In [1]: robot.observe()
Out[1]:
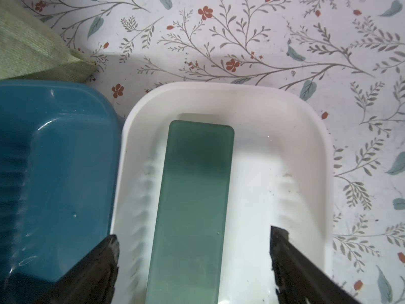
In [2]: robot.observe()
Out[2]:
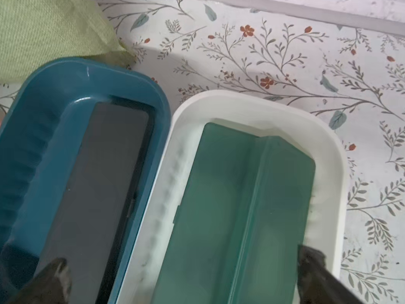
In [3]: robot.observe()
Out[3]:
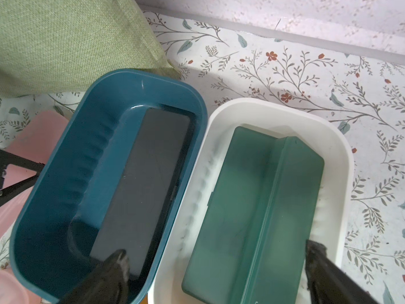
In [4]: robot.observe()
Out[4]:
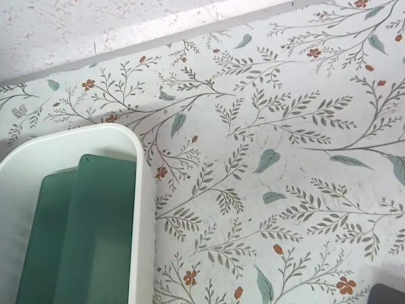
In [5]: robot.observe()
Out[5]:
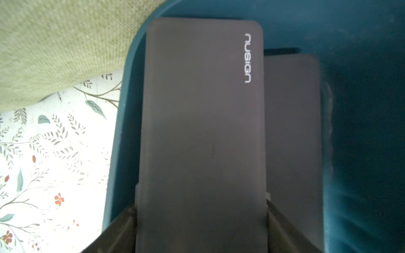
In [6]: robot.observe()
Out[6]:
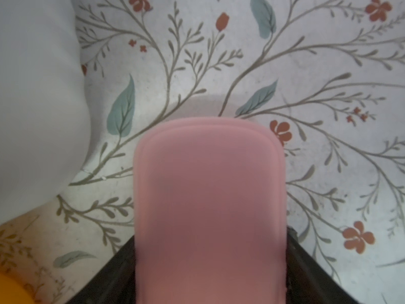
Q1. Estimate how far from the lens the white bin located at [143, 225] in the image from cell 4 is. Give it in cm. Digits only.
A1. 31.7

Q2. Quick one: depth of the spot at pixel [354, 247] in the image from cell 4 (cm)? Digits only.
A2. 31.0

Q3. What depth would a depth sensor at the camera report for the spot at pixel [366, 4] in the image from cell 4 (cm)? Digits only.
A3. 43.6

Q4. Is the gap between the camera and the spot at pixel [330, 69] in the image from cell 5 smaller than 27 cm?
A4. Yes.

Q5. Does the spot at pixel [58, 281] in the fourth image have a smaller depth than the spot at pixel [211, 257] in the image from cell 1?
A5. No.

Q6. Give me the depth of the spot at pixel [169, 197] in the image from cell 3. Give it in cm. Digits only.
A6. 25.1

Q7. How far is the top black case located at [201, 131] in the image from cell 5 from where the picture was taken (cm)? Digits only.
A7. 8.0

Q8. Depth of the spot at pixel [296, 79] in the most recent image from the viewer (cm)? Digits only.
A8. 9.7

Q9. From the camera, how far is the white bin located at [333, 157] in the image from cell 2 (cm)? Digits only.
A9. 24.8

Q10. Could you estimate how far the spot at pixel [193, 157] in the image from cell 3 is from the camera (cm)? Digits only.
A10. 21.4

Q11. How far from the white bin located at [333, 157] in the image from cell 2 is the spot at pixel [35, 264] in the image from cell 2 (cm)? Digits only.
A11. 31.9

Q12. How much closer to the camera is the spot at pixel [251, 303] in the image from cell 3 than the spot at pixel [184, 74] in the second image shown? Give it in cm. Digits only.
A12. 15.5

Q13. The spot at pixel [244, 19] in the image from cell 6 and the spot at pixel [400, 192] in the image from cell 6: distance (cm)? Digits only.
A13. 13.7

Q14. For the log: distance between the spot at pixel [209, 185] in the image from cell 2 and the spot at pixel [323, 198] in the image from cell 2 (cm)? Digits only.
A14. 10.8

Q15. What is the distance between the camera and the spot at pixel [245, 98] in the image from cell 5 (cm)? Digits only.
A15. 8.3

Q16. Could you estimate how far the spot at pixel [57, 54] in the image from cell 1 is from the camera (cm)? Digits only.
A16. 17.2

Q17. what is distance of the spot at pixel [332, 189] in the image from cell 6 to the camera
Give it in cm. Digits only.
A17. 9.9

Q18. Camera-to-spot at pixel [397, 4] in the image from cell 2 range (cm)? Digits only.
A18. 36.0

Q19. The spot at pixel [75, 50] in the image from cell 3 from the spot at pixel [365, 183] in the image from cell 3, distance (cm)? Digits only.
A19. 40.2

